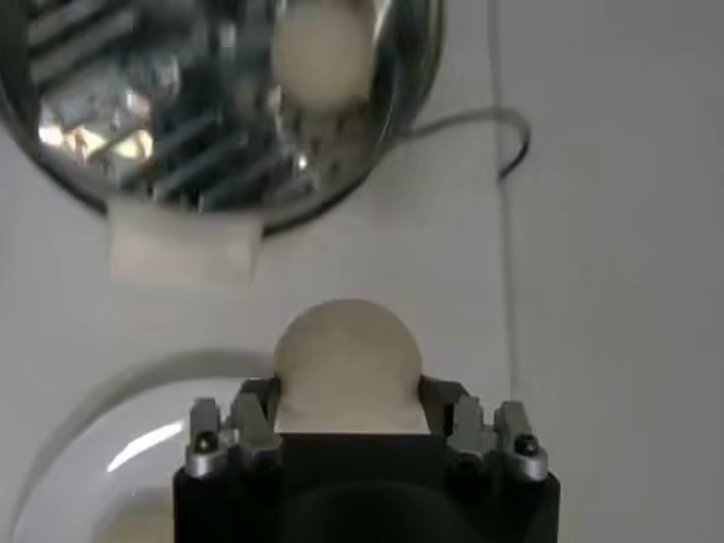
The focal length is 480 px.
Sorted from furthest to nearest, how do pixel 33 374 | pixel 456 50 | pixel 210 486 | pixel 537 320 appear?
pixel 456 50, pixel 537 320, pixel 33 374, pixel 210 486

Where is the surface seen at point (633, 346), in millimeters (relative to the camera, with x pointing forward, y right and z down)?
(429, 232, 64)

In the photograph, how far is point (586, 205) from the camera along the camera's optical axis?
46.6 cm

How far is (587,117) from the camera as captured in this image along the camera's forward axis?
47.1cm

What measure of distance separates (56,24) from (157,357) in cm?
28.7

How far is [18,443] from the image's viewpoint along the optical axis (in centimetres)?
40.5

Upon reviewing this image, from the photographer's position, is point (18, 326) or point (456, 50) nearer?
point (18, 326)

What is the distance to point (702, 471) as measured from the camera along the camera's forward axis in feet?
1.30

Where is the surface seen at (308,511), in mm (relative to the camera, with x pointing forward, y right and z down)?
(126, -14, 63)

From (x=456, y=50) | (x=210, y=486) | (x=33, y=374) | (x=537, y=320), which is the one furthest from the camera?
(x=456, y=50)

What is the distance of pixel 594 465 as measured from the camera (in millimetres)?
432

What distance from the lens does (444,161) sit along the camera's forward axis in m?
0.56

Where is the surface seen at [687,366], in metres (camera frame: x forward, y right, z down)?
(0.411, 0.265, 0.078)

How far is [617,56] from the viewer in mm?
453

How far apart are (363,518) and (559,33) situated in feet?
1.75

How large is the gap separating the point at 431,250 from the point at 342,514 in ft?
1.39

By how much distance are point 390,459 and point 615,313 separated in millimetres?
361

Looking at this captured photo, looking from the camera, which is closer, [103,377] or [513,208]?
[103,377]

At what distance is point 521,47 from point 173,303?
466 millimetres

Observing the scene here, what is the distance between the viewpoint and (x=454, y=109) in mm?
574

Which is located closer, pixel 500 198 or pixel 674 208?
pixel 674 208

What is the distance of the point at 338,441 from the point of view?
15.9 cm

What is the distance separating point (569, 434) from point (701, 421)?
0.330 feet
